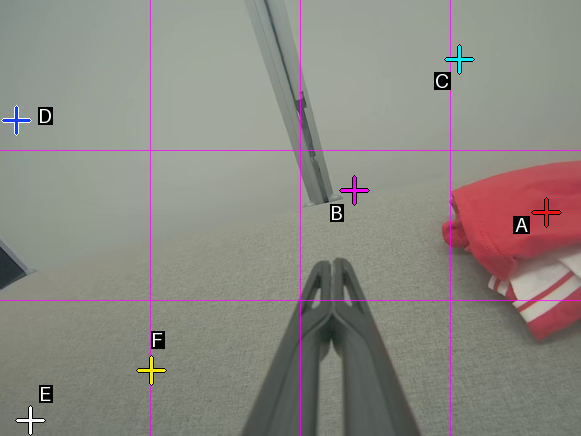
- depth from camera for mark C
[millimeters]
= 615
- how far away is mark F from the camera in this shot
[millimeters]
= 280
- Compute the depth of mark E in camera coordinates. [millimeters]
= 280
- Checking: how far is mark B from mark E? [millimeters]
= 710
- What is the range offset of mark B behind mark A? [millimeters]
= 578
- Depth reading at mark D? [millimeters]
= 820
